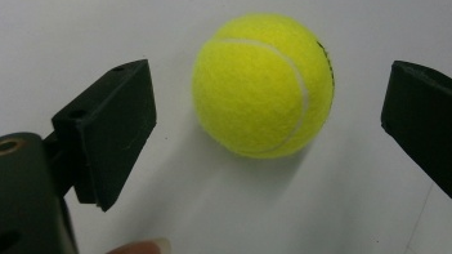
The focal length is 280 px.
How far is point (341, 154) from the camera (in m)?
0.16
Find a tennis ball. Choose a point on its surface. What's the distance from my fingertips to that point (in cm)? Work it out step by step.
Where the fingertips would meet: at (263, 87), depth ≈ 10.8 cm
Tennis ball: at (263, 80), depth ≈ 10.4 cm
Ahead = object depth − fingertip depth = 10.4 − 10.8 = -0.4 cm
Right of the fingertips ≈ 0.0 cm
Down from the fingertips ≈ -0.2 cm
Distance = √(ahead² + right² + down²) = √((-0.4)² + 0.0² + (-0.2)²) = 0.4 cm
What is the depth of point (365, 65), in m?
0.20
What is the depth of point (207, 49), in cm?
12.0
